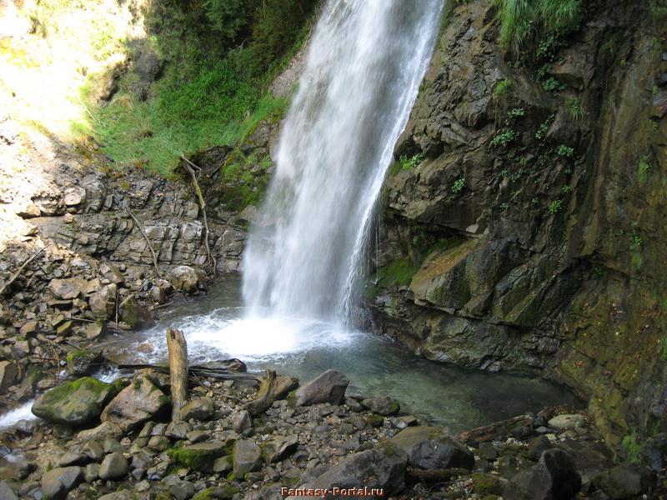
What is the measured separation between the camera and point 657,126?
6.09 meters

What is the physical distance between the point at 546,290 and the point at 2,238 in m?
10.4

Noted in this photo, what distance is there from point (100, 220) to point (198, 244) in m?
2.33

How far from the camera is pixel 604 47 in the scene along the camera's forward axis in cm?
721

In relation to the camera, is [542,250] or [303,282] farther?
[303,282]

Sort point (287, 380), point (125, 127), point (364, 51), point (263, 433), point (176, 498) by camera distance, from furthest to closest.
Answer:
point (125, 127) > point (364, 51) > point (287, 380) > point (263, 433) > point (176, 498)

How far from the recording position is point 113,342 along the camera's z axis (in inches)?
348

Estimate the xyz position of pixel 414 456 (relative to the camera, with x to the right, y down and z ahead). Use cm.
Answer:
(79, 201, 485)

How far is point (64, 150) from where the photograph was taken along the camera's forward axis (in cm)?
1288

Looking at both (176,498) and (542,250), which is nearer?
(176,498)

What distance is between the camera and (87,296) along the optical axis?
9.66m

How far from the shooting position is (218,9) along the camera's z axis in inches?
659

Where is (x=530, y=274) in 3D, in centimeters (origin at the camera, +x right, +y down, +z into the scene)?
(306, 38, 773)

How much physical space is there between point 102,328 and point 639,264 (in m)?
8.65

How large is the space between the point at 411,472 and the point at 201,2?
17.7 meters

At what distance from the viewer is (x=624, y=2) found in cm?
705

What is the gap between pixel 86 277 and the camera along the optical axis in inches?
407

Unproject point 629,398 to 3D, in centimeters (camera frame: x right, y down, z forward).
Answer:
(338, 170, 569)

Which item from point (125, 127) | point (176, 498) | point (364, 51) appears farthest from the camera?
point (125, 127)

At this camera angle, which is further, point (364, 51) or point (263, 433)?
point (364, 51)

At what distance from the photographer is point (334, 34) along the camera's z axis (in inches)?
542

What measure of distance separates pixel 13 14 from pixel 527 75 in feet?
48.1

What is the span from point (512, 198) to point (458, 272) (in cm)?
142
